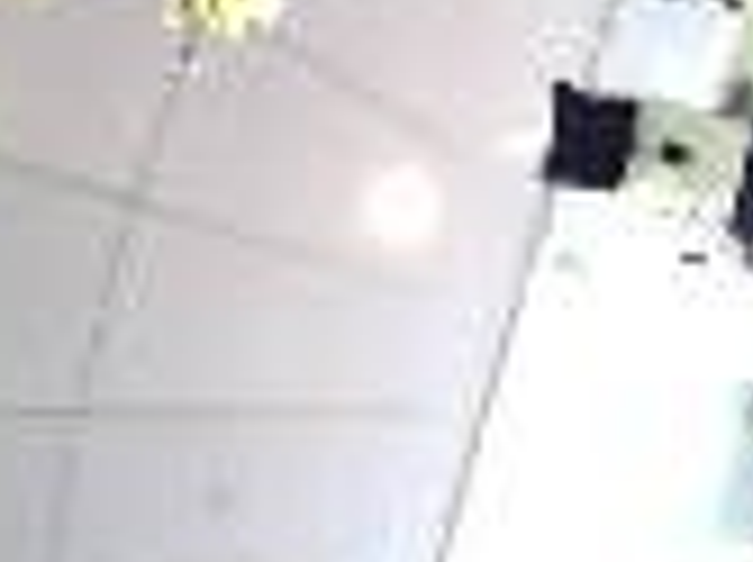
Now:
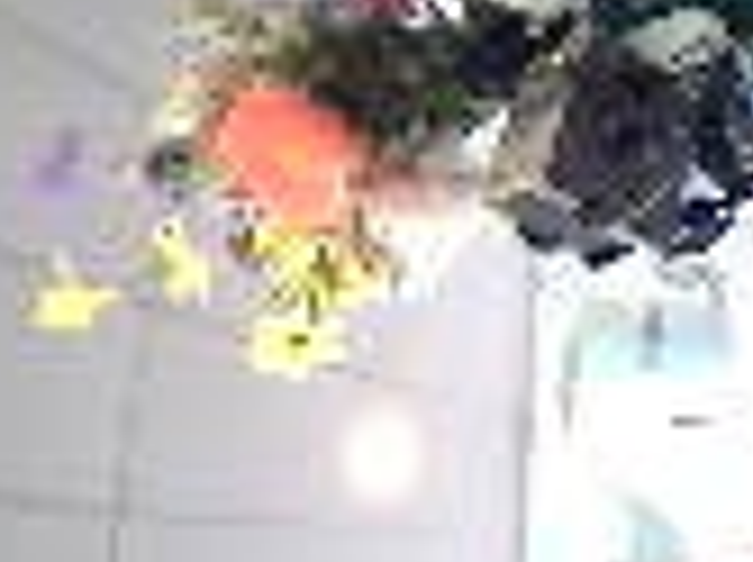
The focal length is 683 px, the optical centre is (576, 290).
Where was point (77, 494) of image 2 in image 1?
[88, 180]
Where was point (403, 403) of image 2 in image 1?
[425, 155]
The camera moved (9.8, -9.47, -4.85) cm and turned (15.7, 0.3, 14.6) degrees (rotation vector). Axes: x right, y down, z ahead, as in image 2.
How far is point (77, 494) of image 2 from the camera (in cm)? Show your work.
Same point in image 1: (88, 180)
Lens distortion: too large to triangulate
Estimated depth ≈ 149.5 cm
